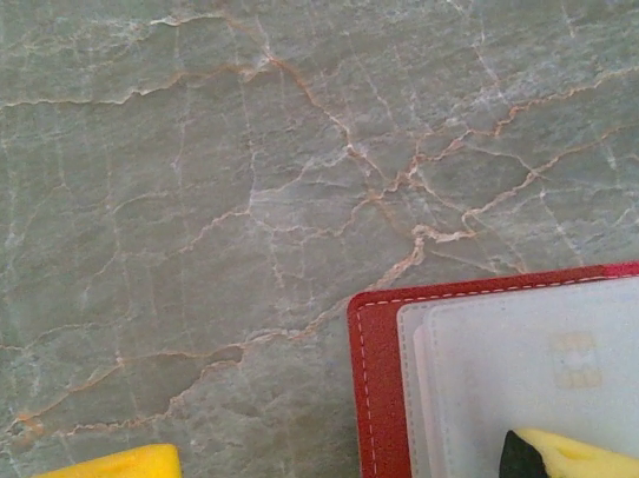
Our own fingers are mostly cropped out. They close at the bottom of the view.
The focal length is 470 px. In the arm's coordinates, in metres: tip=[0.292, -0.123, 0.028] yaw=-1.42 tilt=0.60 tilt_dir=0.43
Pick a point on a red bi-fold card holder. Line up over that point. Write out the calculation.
Red bi-fold card holder: pixel (597, 356)
Where the gripper would land: (354, 436)
Error right in the image ≈ 0.050 m
Error up in the image ≈ 0.019 m
Image right, in the arm's axes = (cos(yaw), sin(yaw)) = (cos(-1.42), sin(-1.42)) = (0.150, -0.989)
Image up, in the arm's axes = (-sin(yaw), cos(yaw)) = (0.989, 0.150)
Move = error right × image right + error up × image up = 0.050 × (0.150, -0.989) + 0.019 × (0.989, 0.150) = (0.026, -0.047) m
Goal = tip + move = (0.292, -0.123) + (0.026, -0.047) = (0.318, -0.170) m
Distance to move = √(0.026² + (-0.047)²) = 0.054 m
Lined up already (within 0.02 m)? 0.054 ≥ 0.02, so no
